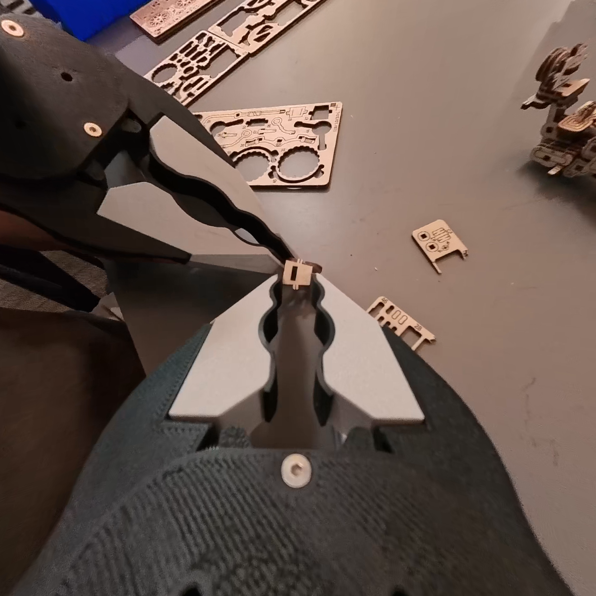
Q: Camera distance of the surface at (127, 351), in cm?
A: 18.6 centimeters from the camera.
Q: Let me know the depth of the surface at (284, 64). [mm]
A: Around 251 millimeters.
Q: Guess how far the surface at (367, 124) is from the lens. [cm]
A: It's 20.5 centimeters away.
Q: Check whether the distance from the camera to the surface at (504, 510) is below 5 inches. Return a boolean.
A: true
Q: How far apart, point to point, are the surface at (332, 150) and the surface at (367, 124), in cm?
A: Roughly 3.9 centimeters.
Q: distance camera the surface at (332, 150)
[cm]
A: Maybe 19.8 centimeters.
